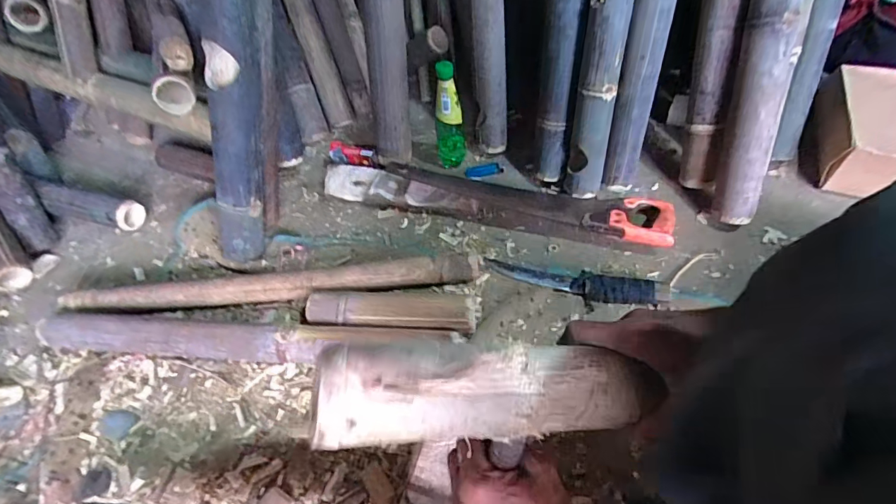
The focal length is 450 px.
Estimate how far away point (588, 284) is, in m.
0.723
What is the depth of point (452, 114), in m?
0.855
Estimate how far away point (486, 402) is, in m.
0.292
